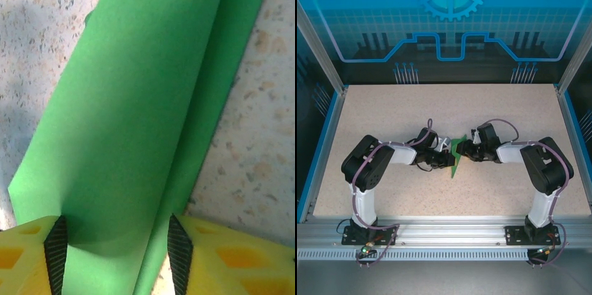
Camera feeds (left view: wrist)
Reaching the green paper @ [140, 115] means the fingers travel 0.7 cm right, 3.9 cm up and 0.6 cm forward.
